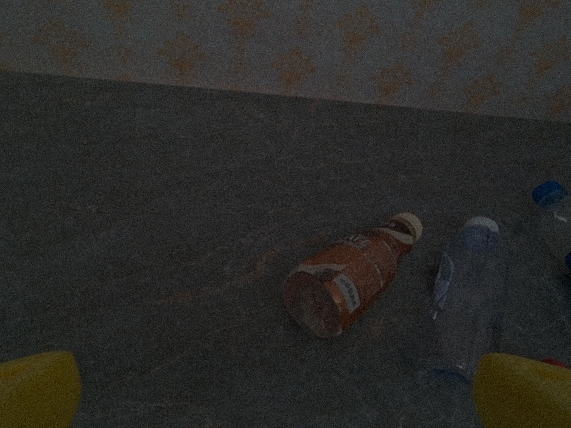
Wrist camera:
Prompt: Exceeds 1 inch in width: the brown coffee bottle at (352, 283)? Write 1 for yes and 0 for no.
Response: 1

